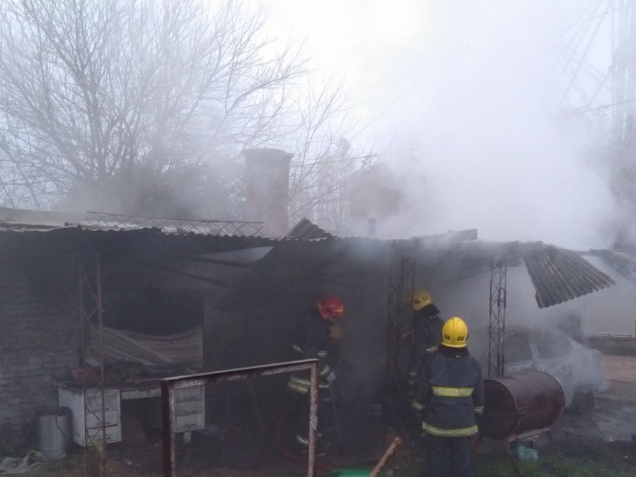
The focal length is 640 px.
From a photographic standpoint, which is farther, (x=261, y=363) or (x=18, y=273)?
(x=261, y=363)

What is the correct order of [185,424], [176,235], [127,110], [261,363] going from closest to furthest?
[176,235]
[185,424]
[261,363]
[127,110]

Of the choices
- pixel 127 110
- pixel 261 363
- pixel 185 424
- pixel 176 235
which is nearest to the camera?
pixel 176 235

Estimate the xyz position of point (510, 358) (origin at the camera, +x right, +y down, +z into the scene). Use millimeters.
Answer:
(3032, 1884, 9964)

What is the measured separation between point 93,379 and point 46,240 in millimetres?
1762

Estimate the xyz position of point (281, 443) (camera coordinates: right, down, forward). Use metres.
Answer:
(-0.46, 2.59, 8.10)

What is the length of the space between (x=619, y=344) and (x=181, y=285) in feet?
44.9

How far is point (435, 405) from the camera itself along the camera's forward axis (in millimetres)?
6516

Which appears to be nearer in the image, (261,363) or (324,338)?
(324,338)

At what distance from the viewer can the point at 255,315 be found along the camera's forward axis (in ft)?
31.5

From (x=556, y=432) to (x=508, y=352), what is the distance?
146 centimetres

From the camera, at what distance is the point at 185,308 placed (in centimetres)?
907

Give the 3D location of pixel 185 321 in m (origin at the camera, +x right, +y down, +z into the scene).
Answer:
(-1.86, 1.16, 9.05)

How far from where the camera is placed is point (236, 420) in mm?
9072

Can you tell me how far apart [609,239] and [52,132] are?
11268 millimetres

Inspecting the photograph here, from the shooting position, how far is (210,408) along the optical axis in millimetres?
9012

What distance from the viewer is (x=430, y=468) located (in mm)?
6693

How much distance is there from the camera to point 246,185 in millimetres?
12393

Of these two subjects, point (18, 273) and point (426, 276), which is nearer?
point (18, 273)

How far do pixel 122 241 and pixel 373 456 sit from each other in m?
3.94

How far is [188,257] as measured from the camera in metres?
8.16

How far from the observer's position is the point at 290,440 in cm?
842

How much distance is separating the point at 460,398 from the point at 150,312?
4551mm
